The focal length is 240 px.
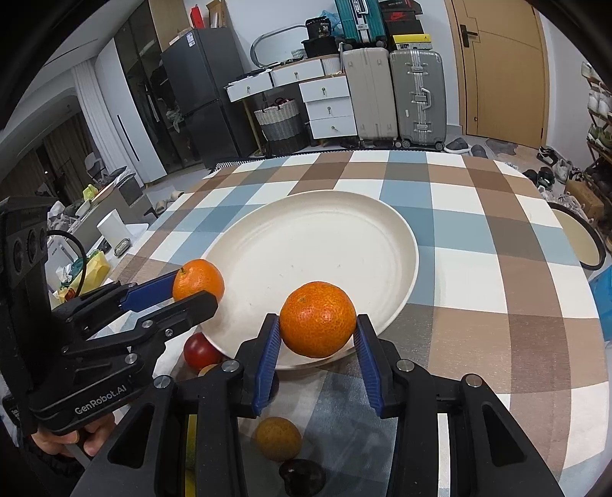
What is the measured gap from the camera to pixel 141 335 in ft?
0.299

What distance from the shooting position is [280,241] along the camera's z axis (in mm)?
273

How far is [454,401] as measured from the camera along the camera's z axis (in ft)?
0.204

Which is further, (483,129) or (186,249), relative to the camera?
(483,129)

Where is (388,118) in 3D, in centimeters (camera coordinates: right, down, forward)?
(54.6, -110.9, 147.6)

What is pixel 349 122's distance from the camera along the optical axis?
1.605 m

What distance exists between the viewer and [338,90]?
1.414 meters

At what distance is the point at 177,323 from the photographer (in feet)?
0.367

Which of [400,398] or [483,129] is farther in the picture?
[483,129]

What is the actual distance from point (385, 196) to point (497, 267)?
17.3 cm

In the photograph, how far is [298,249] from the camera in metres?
0.258

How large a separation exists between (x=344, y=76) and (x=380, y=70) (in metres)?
0.277

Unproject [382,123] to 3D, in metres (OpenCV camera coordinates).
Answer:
(0.505, -1.084, 1.522)

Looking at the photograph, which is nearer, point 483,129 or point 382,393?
point 382,393

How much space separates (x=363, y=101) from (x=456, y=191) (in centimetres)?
161.5

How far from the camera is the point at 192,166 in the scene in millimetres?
2437

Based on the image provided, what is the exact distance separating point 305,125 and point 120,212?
5.548 ft
